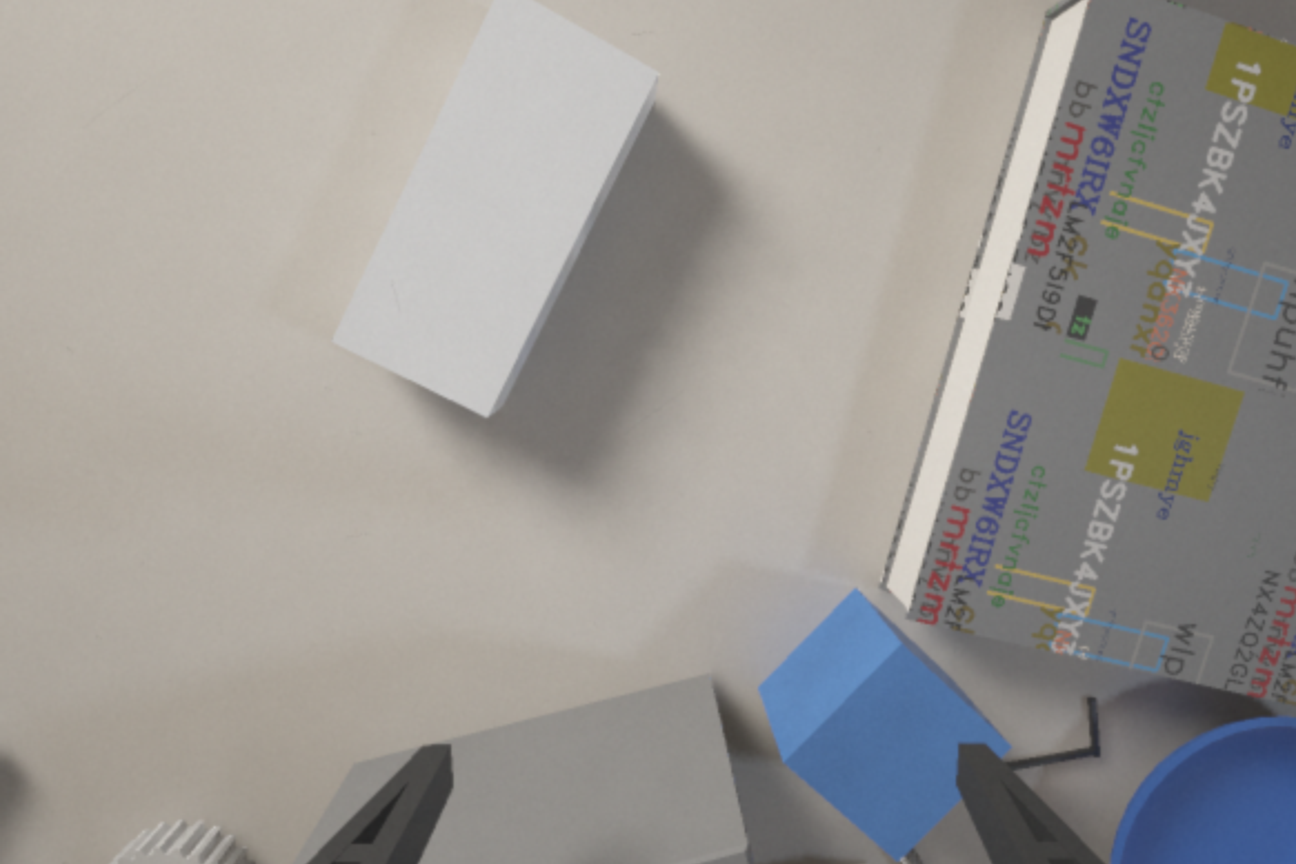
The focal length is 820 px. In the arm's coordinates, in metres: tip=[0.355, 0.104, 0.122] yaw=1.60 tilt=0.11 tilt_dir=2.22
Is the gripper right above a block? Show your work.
Block: pixel (579, 842)
Going straight down, the gripper lands at: (674, 582)
Error right in the image ≈ -0.025 m
Error up in the image ≈ -0.036 m
Image right, in the arm's axes = (cos(yaw), sin(yaw)) = (cos(1.60), sin(1.60)) = (-0.029, 1.000)
Image up, in the arm's axes = (-sin(yaw), cos(yaw)) = (-1.000, -0.029)
Move = error right × image right + error up × image up = -0.025 × (-0.029, 1.000) + (-0.036) × (-1.000, -0.029) = (0.037, -0.024) m
Target = tip + move = (0.355, 0.104) + (0.037, -0.024) = (0.392, 0.080) m
Length of the move = √(0.037² + (-0.024)²) = 0.044 m
Lined up (within 0.02 m)? 0.044 ≥ 0.02, so no
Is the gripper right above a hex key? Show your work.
Hex key: pixel (1068, 754)
Going straight down, the gripper lands at: (674, 582)
Error right in the image ≈ 0.123 m
Error up in the image ≈ -0.061 m
Image right, in the arm's axes = (cos(yaw), sin(yaw)) = (cos(1.60), sin(1.60)) = (-0.029, 1.000)
Image up, in the arm's axes = (-sin(yaw), cos(yaw)) = (-1.000, -0.029)
Move = error right × image right + error up × image up = 0.123 × (-0.029, 1.000) + (-0.061) × (-1.000, -0.029) = (0.057, 0.125) m
Target = tip + move = (0.355, 0.104) + (0.057, 0.125) = (0.412, 0.229) m
Length of the move = √(0.057² + 0.125²) = 0.137 m
Lined up (within 0.02 m)? 0.137 ≥ 0.02, so no
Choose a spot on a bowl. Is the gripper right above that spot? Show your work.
Bowl: pixel (1263, 842)
Going straight down, the gripper lands at: (674, 582)
Error right in the image ≈ 0.191 m
Error up in the image ≈ -0.095 m
Image right, in the arm's axes = (cos(yaw), sin(yaw)) = (cos(1.60), sin(1.60)) = (-0.029, 1.000)
Image up, in the arm's axes = (-sin(yaw), cos(yaw)) = (-1.000, -0.029)
Move = error right × image right + error up × image up = 0.191 × (-0.029, 1.000) + (-0.095) × (-1.000, -0.029) = (0.089, 0.194) m
Target = tip + move = (0.355, 0.104) + (0.089, 0.194) = (0.444, 0.298) m
Length of the move = √(0.089² + 0.194²) = 0.213 m
Lined up (within 0.02 m)? 0.213 ≥ 0.02, so no
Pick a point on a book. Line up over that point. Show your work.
Book: pixel (1188, 369)
Going straight down, the gripper lands at: (674, 582)
Error right in the image ≈ 0.137 m
Error up in the image ≈ 0.062 m
Image right, in the arm's axes = (cos(yaw), sin(yaw)) = (cos(1.60), sin(1.60)) = (-0.029, 1.000)
Image up, in the arm's axes = (-sin(yaw), cos(yaw)) = (-1.000, -0.029)
Move = error right × image right + error up × image up = 0.137 × (-0.029, 1.000) + 0.062 × (-1.000, -0.029) = (-0.066, 0.135) m
Target = tip + move = (0.355, 0.104) + (-0.066, 0.135) = (0.289, 0.239) m
Length of the move = √((-0.066)² + 0.135²) = 0.150 m
Lined up before the move (within 0.02 m)? 0.150 ≥ 0.02, so no
